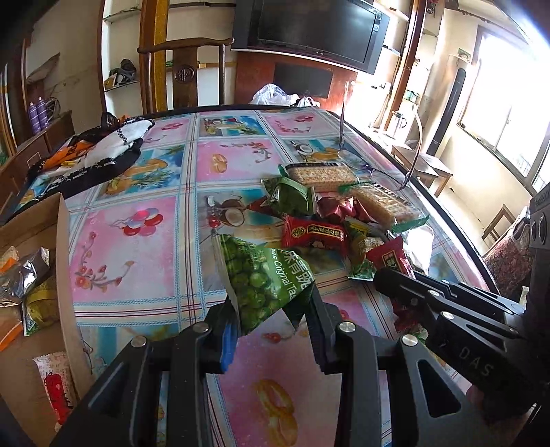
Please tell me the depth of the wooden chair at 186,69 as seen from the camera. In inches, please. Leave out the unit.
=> 27.8
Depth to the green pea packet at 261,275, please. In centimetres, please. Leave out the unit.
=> 9.3
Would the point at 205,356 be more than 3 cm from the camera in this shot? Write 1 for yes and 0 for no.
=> 1
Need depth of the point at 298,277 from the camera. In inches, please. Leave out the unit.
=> 3.8
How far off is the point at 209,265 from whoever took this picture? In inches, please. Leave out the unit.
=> 6.7
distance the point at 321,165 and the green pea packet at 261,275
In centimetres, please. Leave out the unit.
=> 22.1
